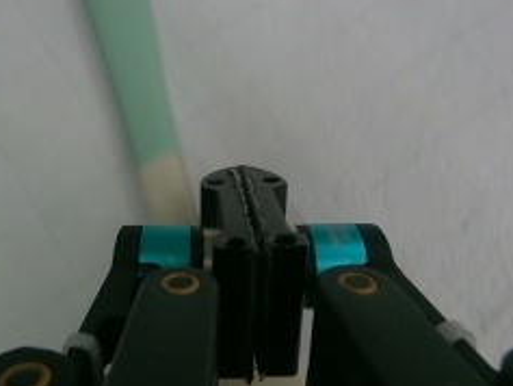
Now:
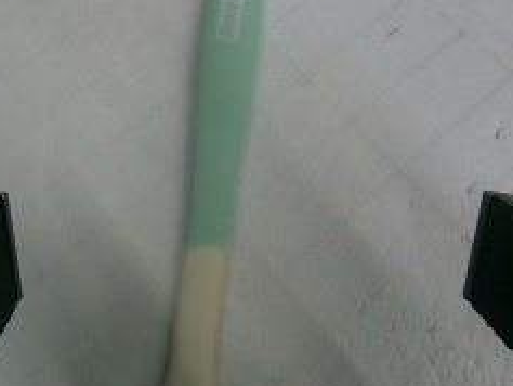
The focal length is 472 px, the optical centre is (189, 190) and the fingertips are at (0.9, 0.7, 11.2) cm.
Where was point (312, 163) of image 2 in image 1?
[416, 75]
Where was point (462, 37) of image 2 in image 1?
out of view
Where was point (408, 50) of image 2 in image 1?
out of view
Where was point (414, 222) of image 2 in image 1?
out of view
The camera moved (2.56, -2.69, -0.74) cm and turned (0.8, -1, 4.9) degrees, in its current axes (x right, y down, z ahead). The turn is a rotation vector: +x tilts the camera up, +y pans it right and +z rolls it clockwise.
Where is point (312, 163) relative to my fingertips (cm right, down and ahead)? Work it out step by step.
Match in image 1: (416, 75)
Lens distortion: small
Corrected for the turn = (416, 75) rotated by (-0.8, 1, -4.9) degrees = (415, 62)
Shift in x = 415 - 312 = 103 px
Pixels from centre = 415 - 189 = 226 px
Depth = (focal length * move right - pixels from centre * move ahead) / shift = (472 * 2.56 - 226 * (-0.74)) / 103 = (1208.32 - (-167.24)) / 103 = 1375.56 / 103 = 13.4 cm
Right of the camera = (x - centre x) * depth / focal length = (312 - 189) * 13.4 / 472 = 3.5 cm
Down from the camera = (y - centre y) * depth / focal length = (163 - 190) * 13.4 / 472 = -0.8 cm
From the fingertips = (right, down, depth) - fingertips = (3.5, -0.8, 13.4) - (0.9, 0.7, 11.2) = (2.6, -1.5, 2.2) cm
Between the fingers? no
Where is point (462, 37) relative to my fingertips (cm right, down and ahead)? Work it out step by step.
Match in image 1: out of view, so can't triangulate
Estimated depth ≈ 14.3 cm
Right of the camera = (x - centre x) * depth / focal length = (462 - 189) * 14.3 / 472 = 8.3 cm
Down from the camera = (y - centre y) * depth / focal length = (37 - 190) * 14.3 / 472 = -4.6 cm
From the fingertips = (right, down, depth) - fingertips = (8.3, -4.6, 14.3) - (0.9, 0.7, 11.2) = (7.4, -5.3, 3.1) cm
Between the fingers? no
